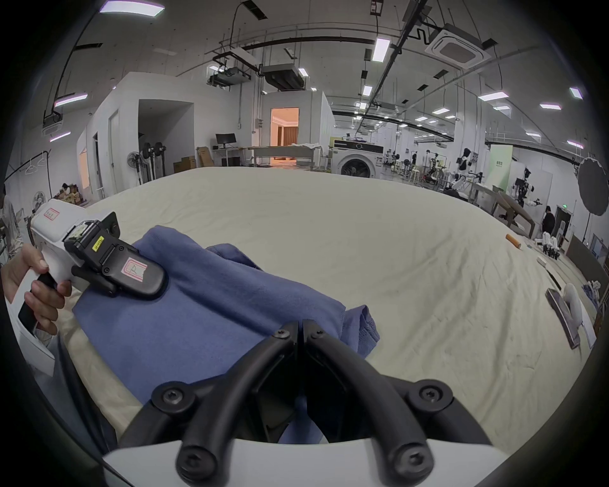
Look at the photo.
Input: Is point (247, 191) farther from the camera than point (220, 316), or is it the other way around?
Output: point (247, 191)
Input: What's the distance from my viewpoint to point (342, 116)? (Unit: m)
Output: approx. 6.60 metres
Input: Camera-to-point (239, 141) range? (Unit: m)
Output: approx. 5.87 metres
Input: Quick one: depth of point (416, 110)? (Unit: m)
Output: approx. 5.65 metres
